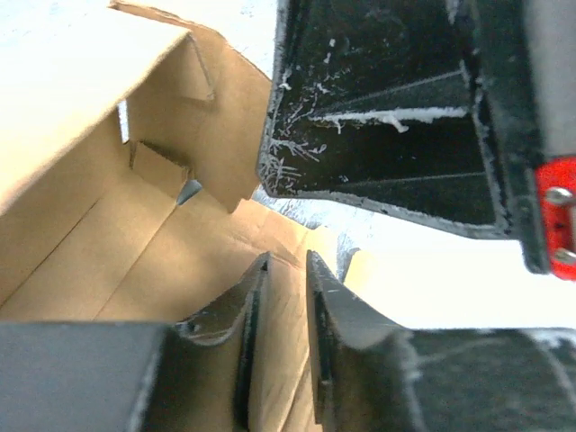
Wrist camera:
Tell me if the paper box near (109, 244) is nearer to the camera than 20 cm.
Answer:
Yep.
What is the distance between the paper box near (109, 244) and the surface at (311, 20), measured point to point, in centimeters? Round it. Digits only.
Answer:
13
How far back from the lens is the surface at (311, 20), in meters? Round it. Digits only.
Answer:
0.07
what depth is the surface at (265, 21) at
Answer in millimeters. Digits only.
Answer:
200
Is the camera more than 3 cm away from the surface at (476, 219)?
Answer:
Yep.
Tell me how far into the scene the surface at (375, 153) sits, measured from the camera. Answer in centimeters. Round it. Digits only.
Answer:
8
